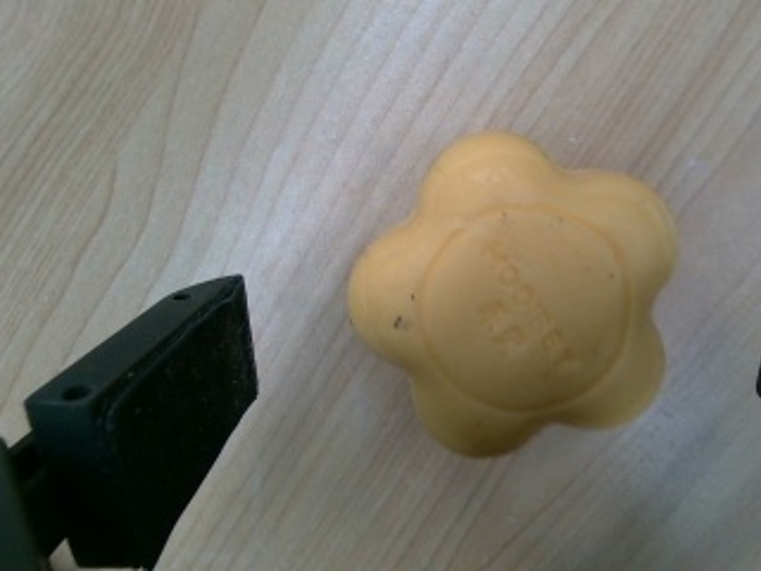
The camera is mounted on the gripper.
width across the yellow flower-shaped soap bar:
6.0 cm.
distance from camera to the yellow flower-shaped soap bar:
9.2 cm.
